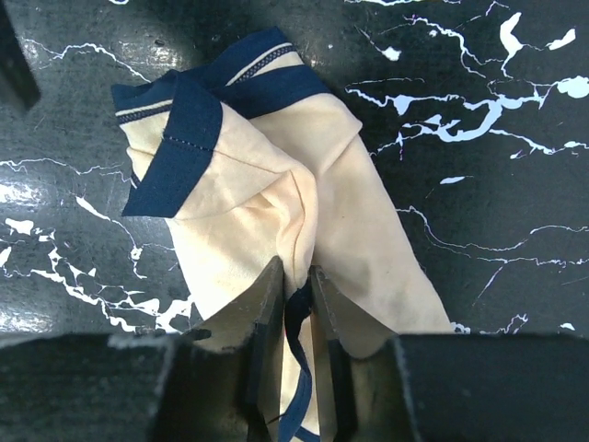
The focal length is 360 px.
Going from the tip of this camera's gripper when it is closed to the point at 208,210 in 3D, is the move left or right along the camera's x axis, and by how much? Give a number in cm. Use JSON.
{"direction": "left", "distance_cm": 2.9}

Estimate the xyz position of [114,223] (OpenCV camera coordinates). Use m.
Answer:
(-0.088, -0.001, 0.173)

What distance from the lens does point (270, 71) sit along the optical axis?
140mm

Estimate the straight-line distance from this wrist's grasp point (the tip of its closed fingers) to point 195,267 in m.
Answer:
0.04

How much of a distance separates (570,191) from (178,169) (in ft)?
0.52

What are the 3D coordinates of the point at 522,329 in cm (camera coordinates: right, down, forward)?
(10.3, 4.8, 16.3)

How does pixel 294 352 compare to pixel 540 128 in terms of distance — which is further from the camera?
pixel 540 128

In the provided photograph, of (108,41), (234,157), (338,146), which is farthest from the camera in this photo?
(108,41)

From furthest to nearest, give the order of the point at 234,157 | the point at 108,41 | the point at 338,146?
the point at 108,41 → the point at 338,146 → the point at 234,157

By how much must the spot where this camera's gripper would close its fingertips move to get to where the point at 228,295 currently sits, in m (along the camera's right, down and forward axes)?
(-0.027, 0.010, 0.001)

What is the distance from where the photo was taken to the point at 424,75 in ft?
0.49

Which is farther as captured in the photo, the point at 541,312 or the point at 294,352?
the point at 541,312

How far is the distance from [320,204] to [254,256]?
1.32 inches

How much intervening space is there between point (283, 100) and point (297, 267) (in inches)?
2.56

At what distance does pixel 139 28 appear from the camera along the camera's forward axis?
0.518 feet

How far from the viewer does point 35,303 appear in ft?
0.60

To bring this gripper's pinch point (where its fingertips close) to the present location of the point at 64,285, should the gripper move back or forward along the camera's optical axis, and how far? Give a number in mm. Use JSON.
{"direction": "forward", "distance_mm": 31}

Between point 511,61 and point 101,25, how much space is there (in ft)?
0.58

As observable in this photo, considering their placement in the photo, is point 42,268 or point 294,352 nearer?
point 294,352

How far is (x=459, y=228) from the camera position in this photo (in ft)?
0.52

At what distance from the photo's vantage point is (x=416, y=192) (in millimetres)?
158

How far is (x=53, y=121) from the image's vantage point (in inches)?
6.60

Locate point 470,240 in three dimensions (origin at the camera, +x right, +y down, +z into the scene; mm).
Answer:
(77, 7, 159)

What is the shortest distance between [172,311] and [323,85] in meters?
0.13

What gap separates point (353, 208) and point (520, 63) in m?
0.09

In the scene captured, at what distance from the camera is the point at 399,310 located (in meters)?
0.15

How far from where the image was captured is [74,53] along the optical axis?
16.2cm
